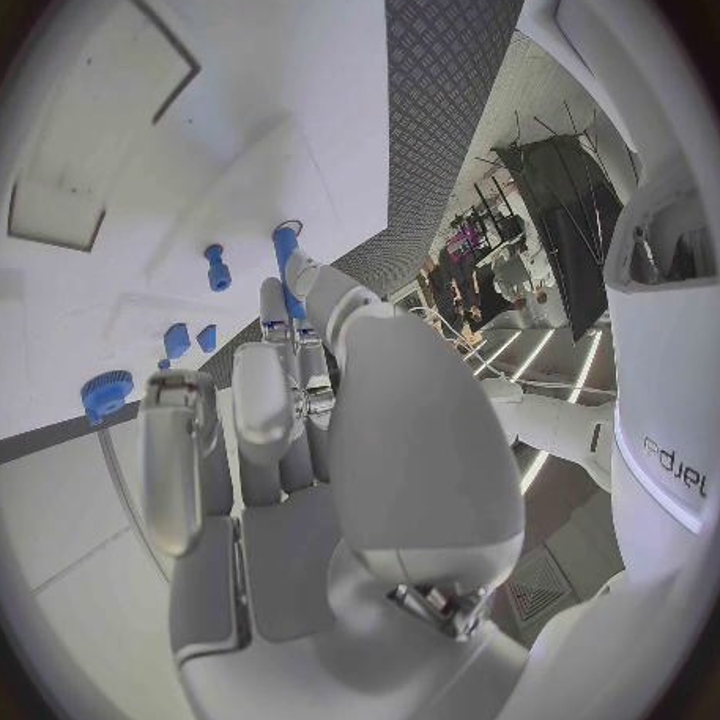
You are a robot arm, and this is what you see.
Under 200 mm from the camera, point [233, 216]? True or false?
true

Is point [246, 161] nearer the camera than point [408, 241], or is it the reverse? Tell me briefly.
I'd say point [246, 161].

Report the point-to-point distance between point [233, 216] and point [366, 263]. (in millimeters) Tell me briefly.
roughly 222 mm

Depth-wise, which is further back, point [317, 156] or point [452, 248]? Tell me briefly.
Point [452, 248], I'd say.

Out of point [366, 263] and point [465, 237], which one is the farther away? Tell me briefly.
Point [465, 237], it's more distant.

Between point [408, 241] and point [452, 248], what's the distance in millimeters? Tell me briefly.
Straight line: 2435 mm.

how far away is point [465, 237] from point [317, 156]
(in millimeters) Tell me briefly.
I'd say 2832 mm.

